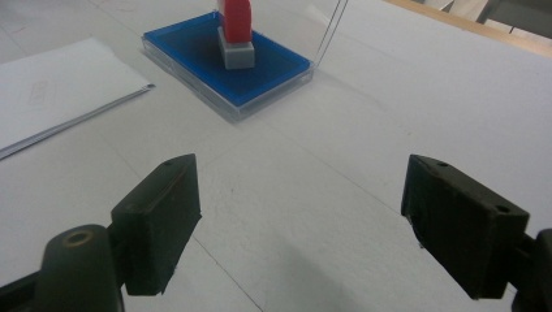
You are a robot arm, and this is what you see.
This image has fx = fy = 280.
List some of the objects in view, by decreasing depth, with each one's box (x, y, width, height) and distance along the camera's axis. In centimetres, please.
- blue ink pad: [143, 12, 169, 108], 24.5 cm
- white paper stack: [0, 38, 154, 121], 21.3 cm

